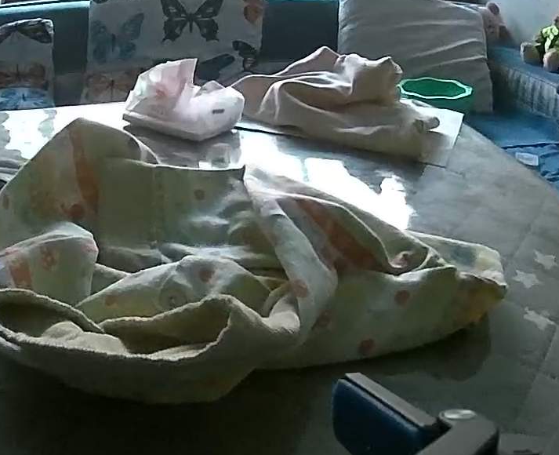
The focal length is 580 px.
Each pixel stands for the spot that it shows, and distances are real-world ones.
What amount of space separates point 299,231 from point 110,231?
15.3cm

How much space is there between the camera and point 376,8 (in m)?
2.015

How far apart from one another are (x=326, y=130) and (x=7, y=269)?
41.5 centimetres

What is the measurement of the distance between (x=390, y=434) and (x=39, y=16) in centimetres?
212.1

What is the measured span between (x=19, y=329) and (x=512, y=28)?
2478 millimetres

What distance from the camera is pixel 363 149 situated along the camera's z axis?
1.993 feet

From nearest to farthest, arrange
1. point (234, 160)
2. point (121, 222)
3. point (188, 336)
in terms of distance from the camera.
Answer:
point (188, 336) < point (121, 222) < point (234, 160)

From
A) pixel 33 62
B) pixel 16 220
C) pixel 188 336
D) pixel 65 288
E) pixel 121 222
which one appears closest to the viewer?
pixel 188 336

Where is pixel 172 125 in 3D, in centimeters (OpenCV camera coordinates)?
(-11.2, -10.9, 60.6)

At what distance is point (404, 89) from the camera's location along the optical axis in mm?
1892

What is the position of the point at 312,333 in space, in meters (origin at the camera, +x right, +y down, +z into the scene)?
(0.018, 0.053, 0.292)

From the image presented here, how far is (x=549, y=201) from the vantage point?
0.513 m

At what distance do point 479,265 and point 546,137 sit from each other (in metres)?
1.610

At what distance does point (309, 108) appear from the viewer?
62.8cm

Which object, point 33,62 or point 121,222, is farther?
point 33,62

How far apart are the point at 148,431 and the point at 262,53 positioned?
6.365ft

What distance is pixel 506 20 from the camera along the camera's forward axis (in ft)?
7.418

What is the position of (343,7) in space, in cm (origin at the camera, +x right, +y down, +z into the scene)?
(26.0, -79.7, 202.5)

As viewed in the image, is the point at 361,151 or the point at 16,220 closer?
the point at 16,220

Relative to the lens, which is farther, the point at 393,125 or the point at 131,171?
the point at 393,125

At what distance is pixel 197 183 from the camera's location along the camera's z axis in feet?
1.398

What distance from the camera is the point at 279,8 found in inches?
79.75

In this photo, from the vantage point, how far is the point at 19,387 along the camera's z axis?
261 millimetres
